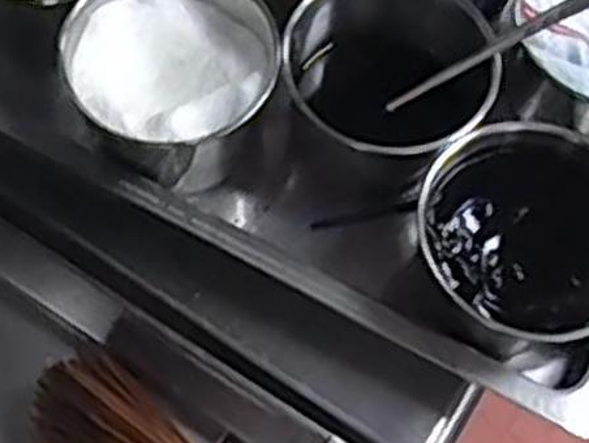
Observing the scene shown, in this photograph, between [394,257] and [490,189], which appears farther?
[394,257]

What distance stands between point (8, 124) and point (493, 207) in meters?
0.359

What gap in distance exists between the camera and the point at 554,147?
734 mm

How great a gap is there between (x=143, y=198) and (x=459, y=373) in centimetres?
25.1

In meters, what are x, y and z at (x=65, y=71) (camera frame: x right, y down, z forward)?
(-0.159, -0.105, 0.712)

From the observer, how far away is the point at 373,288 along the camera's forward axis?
2.698 ft

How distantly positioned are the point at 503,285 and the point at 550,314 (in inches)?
1.44

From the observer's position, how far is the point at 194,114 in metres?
0.715

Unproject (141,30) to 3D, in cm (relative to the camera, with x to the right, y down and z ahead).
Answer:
(-11.4, -14.2, 76.3)

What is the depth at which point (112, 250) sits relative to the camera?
76.8cm

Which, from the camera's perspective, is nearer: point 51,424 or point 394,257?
point 51,424

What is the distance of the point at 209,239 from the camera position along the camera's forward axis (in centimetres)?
73.1

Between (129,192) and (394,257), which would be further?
(394,257)

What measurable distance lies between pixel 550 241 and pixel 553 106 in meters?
0.111

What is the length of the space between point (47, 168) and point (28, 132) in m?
0.032

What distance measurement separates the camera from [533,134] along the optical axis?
28.96 inches

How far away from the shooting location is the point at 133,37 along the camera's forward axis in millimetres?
761

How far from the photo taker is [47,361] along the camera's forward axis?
786 millimetres

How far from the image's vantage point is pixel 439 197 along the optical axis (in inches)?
28.33

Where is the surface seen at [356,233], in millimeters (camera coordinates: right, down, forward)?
(49, 9, 827)

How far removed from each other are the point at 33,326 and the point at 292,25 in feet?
1.000
